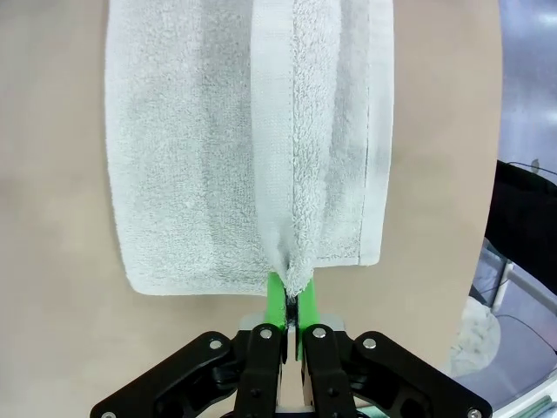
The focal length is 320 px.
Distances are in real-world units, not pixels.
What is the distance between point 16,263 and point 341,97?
0.844 ft

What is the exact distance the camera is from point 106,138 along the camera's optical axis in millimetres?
163

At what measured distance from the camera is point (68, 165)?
0.536 ft

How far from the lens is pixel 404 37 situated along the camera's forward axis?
0.169 m

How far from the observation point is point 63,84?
147 mm

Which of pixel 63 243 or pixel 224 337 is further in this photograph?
pixel 63 243

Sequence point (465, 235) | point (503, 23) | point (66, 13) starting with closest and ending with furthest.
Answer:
point (66, 13), point (465, 235), point (503, 23)

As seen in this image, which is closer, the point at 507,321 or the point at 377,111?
the point at 377,111

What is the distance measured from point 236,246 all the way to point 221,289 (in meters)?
0.036

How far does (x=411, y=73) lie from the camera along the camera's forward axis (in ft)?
0.583

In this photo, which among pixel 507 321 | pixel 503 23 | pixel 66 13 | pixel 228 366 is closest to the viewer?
pixel 228 366

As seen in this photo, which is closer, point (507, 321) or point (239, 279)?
point (239, 279)

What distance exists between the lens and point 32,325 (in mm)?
192

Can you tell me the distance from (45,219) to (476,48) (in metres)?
0.327

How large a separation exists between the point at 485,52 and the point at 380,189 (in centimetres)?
14.0

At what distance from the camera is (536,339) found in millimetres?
1742

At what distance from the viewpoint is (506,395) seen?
195.7 centimetres

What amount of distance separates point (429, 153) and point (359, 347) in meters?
0.153

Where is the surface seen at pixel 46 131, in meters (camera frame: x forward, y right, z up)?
(0.154, -0.146, 0.053)

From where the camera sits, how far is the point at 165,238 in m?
0.185

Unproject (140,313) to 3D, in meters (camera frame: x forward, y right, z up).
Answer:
(0.202, -0.099, -0.069)

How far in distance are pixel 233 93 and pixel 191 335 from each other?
0.167 m

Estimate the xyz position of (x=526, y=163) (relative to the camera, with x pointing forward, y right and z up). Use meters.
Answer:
(1.257, 1.275, 0.271)
